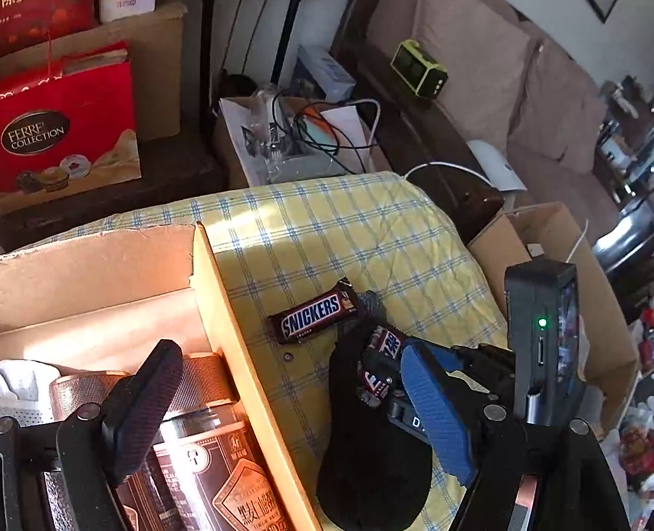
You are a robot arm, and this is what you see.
Q: Depth-wise, which is further back, the point at column 413, row 367 or the point at column 77, row 126?
A: point at column 77, row 126
Q: Depth-wise, which is further back, the point at column 483, row 186 or the point at column 170, row 294?
A: point at column 483, row 186
Q: Depth-wise, which is further back, the point at column 142, row 471 or the point at column 150, row 294?
A: point at column 150, row 294
Q: What's the z-distance of the point at column 360, row 177 from the camera (cm)?
A: 40.1
